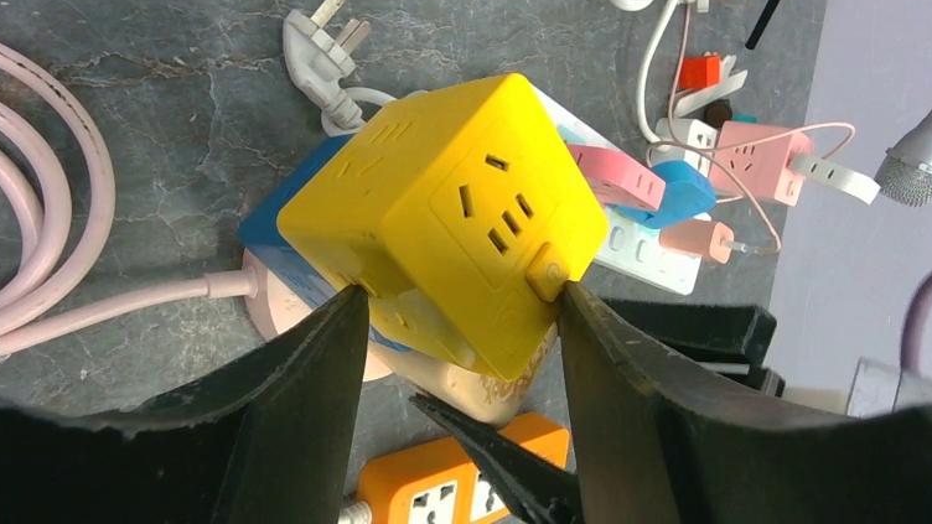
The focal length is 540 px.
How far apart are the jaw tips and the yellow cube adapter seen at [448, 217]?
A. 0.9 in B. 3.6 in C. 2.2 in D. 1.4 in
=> D
